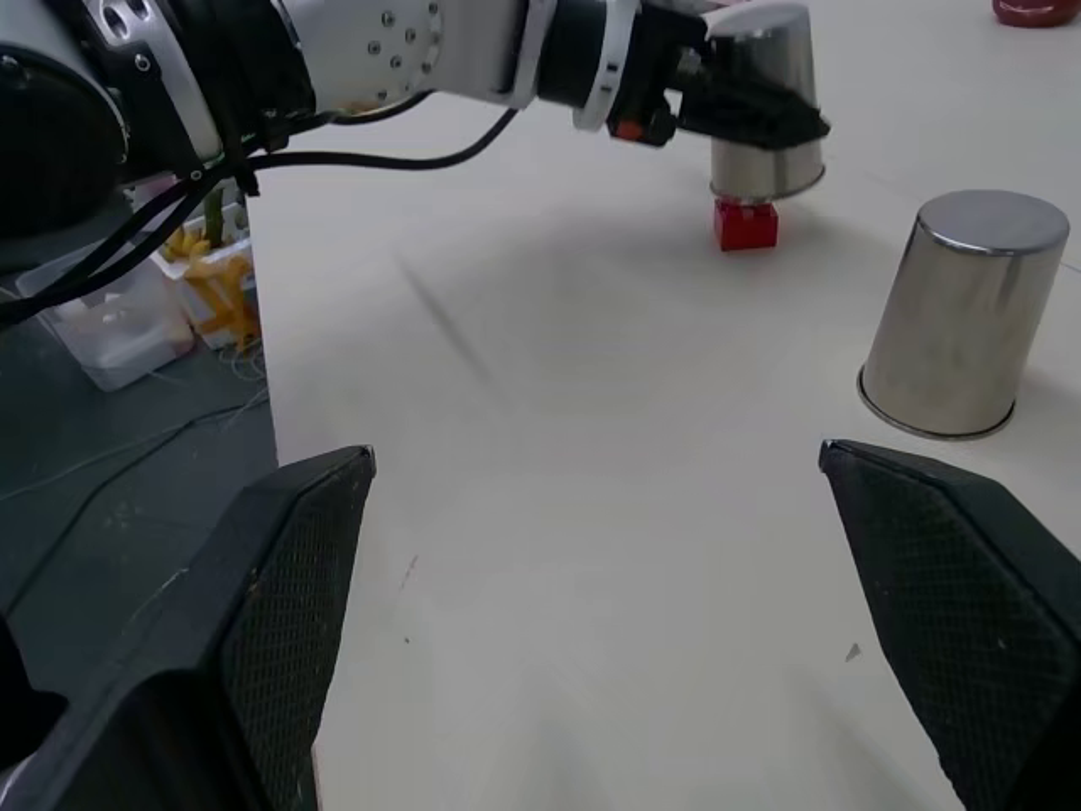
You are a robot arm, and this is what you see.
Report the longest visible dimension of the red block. About 0.033 metres, I think.
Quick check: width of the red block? Best guess: 0.023 metres.
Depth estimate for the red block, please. Around 0.357 metres.
